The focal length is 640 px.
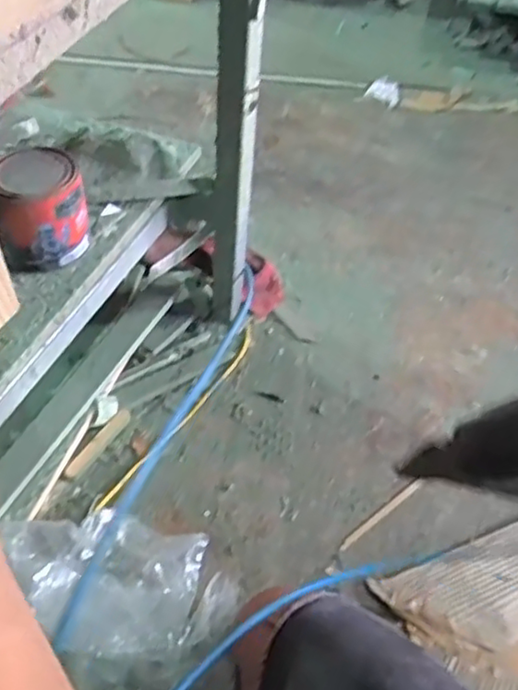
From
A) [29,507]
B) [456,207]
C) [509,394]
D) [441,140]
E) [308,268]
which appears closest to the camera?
[29,507]

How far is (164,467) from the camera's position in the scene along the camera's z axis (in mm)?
964

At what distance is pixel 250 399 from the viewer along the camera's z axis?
1049 millimetres

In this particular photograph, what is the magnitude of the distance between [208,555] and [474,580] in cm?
35.3

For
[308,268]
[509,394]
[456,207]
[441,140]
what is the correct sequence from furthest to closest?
1. [441,140]
2. [456,207]
3. [308,268]
4. [509,394]

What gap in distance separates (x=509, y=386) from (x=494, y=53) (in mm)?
1148

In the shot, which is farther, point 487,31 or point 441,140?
point 487,31

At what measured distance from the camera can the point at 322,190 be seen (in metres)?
1.44

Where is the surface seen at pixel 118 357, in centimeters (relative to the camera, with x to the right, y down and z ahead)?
(-23.6, 2.2, 104.7)

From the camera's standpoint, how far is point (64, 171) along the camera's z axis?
73.5cm

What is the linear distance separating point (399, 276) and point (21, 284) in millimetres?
764

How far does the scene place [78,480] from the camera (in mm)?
930

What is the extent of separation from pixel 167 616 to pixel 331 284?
0.69 metres

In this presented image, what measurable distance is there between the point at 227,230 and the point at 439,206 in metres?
0.63

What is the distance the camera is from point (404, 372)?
1.12 meters

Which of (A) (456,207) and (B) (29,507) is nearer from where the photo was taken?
(B) (29,507)

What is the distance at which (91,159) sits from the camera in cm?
82.9

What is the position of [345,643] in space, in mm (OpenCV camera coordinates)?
(80, 284, 624)

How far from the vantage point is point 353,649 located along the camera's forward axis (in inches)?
24.19

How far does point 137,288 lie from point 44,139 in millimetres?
311

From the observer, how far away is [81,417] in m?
0.96

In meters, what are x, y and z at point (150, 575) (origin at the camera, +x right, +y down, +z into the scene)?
(-0.145, 0.303, 0.832)
